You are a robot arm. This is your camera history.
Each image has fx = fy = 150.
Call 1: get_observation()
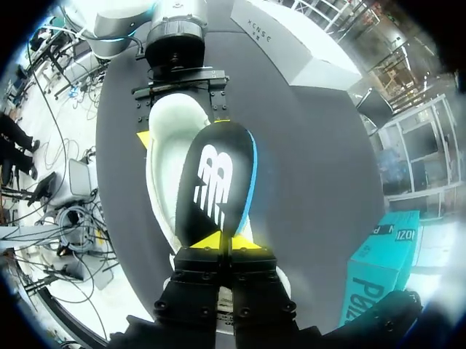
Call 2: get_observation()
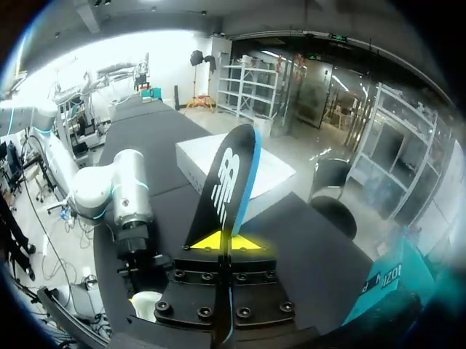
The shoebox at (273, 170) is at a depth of 48.8 cm.
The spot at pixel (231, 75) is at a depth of 399.7 cm.
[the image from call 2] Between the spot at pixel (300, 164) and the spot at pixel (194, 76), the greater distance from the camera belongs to the spot at pixel (194, 76).
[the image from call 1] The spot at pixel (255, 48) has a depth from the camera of 29.0 cm.
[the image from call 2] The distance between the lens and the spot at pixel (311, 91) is 389.1 cm.
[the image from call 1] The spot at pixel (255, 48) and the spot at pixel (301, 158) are 30.6 cm apart.
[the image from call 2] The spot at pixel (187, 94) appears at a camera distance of 425.4 cm.
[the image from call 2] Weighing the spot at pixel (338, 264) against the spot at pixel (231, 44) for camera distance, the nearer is the spot at pixel (338, 264).
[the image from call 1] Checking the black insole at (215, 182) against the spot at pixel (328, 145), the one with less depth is the black insole at (215, 182).
